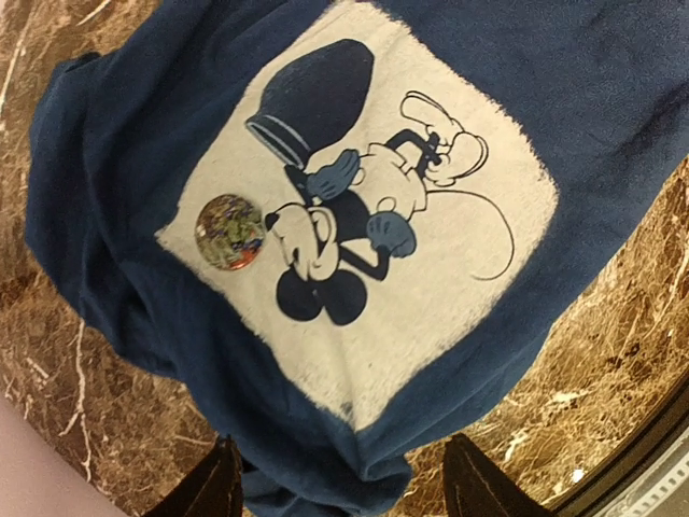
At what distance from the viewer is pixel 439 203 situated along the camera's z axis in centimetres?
16.7

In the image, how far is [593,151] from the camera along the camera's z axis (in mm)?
153

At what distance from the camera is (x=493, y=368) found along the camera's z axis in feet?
0.530

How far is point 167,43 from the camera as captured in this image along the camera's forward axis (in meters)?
0.176

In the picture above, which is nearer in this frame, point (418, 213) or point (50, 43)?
point (418, 213)

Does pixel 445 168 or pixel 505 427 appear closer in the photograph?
pixel 445 168

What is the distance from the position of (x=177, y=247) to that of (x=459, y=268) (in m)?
0.161

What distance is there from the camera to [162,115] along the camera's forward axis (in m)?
0.187

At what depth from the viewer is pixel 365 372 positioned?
0.181 meters

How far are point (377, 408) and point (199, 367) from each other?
3.78 inches

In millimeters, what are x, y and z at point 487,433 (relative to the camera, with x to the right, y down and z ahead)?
(101, 116, 214)

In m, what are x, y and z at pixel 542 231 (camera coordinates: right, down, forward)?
(0.101, -0.014, 0.161)

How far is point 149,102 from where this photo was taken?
184 millimetres

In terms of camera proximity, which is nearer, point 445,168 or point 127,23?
point 445,168

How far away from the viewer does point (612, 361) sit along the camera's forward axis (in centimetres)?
18.7

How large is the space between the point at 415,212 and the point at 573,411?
0.178 meters

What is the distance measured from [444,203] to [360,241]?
44 millimetres

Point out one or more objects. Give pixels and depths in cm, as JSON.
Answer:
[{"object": "small round brooch", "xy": [229, 232], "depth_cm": 20.5}]
